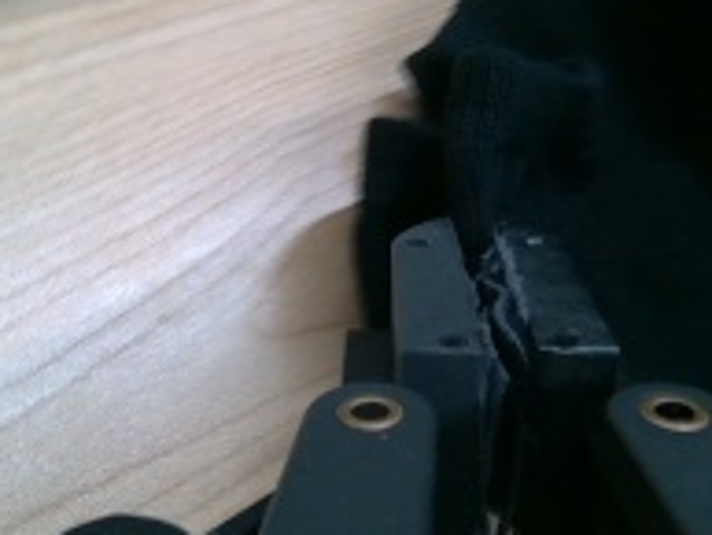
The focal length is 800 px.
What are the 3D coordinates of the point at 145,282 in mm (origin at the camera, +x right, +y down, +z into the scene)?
(-30, 2, 117)

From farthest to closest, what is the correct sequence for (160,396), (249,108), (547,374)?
1. (249,108)
2. (160,396)
3. (547,374)

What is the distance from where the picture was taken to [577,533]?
79 mm

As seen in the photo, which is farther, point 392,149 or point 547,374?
point 392,149

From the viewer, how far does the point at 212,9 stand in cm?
14.6

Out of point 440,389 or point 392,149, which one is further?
point 392,149

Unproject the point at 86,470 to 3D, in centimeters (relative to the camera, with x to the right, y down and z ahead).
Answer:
(-3.4, 2.6, 10.2)

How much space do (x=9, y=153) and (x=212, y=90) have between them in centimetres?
3.5

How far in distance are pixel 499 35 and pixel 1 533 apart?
0.384ft

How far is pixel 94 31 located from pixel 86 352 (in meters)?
0.056

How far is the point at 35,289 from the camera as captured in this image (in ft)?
0.361

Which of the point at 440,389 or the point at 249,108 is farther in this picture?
the point at 249,108

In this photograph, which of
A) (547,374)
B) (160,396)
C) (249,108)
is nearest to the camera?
(547,374)

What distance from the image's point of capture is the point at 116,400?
0.107 metres

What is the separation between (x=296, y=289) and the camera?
12.6cm

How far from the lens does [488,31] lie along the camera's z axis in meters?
0.151

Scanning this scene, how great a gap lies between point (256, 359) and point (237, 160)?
0.035 metres

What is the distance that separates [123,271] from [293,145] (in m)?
0.039

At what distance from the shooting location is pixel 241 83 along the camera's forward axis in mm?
141

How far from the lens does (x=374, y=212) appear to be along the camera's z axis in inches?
5.00

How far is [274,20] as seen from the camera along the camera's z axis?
0.151 m

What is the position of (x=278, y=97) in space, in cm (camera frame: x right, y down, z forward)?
(-1.4, -3.0, 14.3)

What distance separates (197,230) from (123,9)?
4.4 cm
